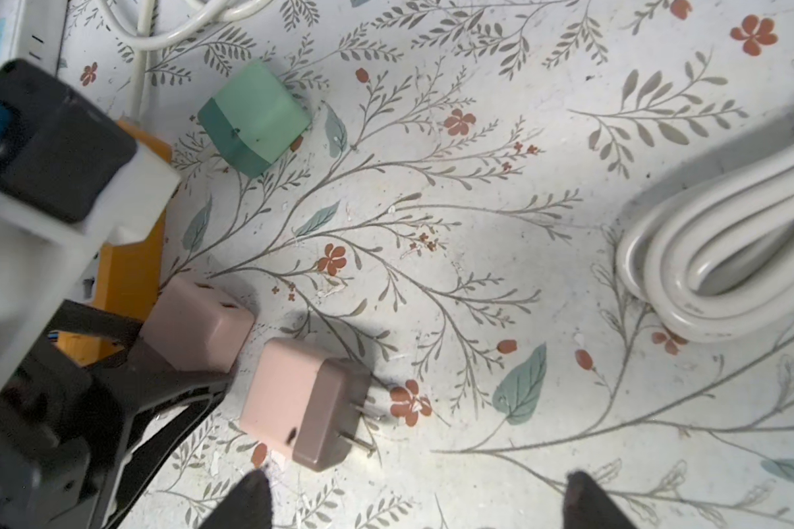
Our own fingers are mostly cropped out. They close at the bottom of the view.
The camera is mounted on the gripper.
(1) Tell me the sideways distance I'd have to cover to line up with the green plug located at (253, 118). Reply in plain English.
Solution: Roughly 8.7 cm to the left for the green plug located at (253, 118).
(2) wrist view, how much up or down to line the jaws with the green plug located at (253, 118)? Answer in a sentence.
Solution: Go 4.0 cm up.
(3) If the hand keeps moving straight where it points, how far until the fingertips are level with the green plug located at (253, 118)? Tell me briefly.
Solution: 16.7 cm.
